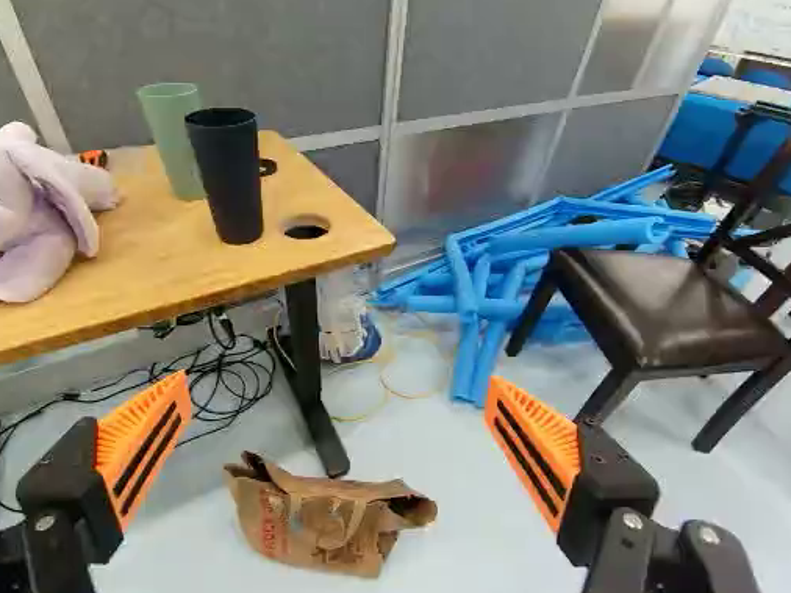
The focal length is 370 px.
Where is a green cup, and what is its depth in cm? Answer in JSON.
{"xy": [172, 140], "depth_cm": 57.1}
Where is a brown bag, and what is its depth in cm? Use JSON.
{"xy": [321, 521], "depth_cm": 71.1}
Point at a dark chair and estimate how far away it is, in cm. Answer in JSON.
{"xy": [647, 304], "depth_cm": 87.5}
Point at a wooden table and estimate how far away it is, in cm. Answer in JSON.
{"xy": [180, 277], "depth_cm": 48.5}
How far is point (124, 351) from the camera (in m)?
1.200
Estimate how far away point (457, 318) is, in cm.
146.9
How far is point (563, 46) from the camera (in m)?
1.313
